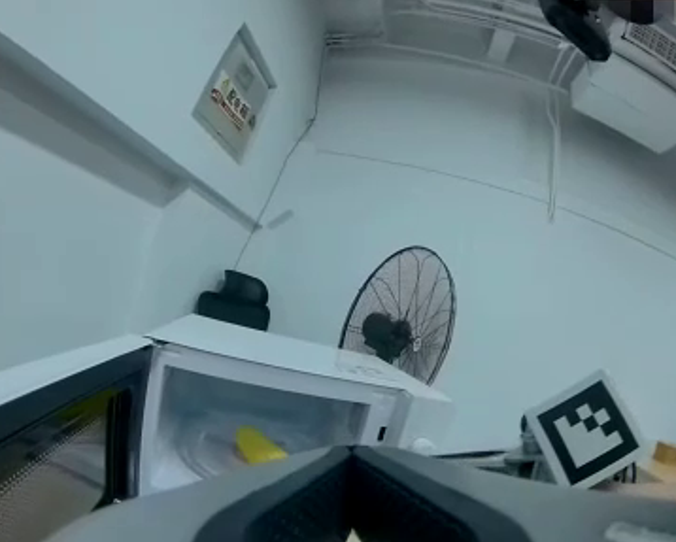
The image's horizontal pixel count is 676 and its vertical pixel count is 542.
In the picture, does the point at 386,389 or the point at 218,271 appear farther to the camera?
the point at 218,271

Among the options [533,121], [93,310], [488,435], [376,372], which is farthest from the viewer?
[533,121]

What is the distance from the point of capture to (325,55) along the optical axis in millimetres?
1979

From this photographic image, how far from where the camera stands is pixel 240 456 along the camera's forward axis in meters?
0.42

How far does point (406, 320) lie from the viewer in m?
1.19

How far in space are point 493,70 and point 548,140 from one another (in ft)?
2.15

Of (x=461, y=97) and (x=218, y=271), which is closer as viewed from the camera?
(x=218, y=271)

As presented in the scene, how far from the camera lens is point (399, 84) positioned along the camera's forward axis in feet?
6.33

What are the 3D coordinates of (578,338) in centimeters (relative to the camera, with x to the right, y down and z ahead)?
(152.8, 38.7, 144.5)

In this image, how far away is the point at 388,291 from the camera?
121.2cm

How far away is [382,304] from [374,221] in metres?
0.73

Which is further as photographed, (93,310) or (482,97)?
(482,97)

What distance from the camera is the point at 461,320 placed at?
5.221 feet

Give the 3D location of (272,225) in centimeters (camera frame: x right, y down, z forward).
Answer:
(-42.7, -30.3, 186.5)

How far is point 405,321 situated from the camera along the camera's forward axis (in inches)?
46.73

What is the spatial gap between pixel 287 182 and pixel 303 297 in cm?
77.4

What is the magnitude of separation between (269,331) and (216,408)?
121.7 cm

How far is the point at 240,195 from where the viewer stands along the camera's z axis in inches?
59.62

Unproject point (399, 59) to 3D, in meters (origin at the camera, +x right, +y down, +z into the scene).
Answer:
(0.457, -1.643, 1.958)

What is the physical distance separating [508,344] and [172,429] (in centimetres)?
173.2

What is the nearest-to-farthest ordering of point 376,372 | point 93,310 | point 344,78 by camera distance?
point 376,372, point 93,310, point 344,78

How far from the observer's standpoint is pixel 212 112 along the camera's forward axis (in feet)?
3.81

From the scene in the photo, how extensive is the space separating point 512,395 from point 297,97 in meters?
2.34
